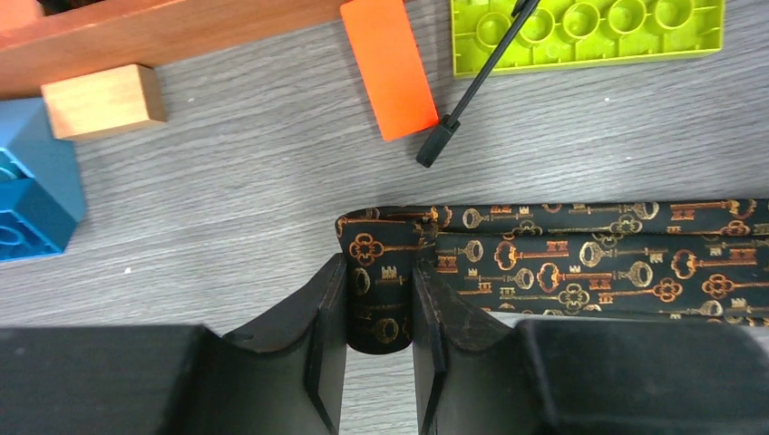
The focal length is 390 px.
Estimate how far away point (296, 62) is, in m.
0.17
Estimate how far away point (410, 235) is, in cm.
12.9
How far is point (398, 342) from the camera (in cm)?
12.9
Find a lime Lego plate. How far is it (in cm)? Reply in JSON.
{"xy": [588, 32], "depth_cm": 15.0}
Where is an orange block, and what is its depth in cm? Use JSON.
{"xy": [374, 18], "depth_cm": 15.0}
